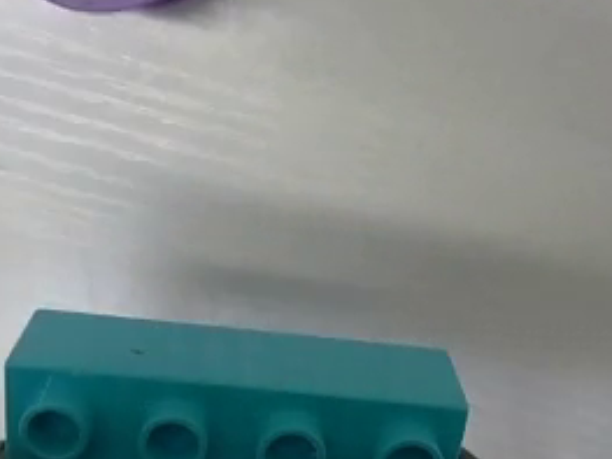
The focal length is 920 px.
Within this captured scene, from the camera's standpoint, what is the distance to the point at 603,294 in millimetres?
177

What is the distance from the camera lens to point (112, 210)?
17.5cm

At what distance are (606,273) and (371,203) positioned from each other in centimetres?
4.7

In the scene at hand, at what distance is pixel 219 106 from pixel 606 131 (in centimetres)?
6.9

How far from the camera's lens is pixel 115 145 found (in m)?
0.172

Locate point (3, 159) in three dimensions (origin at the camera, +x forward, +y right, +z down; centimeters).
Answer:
(17.3, -5.7, -1.3)

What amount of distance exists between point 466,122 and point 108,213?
2.70 inches

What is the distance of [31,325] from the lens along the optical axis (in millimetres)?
131

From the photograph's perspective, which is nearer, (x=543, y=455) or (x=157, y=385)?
(x=157, y=385)

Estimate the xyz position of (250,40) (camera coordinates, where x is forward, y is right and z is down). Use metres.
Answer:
(0.167, -0.010, -0.033)

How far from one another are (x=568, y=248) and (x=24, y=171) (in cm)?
10.4

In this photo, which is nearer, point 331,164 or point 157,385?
point 157,385

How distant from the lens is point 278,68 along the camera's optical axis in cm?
16.8

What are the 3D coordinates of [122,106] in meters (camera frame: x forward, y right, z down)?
(0.170, -0.034, -0.022)

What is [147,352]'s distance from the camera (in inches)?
5.03

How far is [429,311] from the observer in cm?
17.9

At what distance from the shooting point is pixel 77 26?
16.7 centimetres

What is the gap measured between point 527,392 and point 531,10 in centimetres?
7.2

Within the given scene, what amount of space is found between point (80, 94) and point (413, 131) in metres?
0.061

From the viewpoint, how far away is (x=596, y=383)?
181mm

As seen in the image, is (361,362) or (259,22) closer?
(361,362)
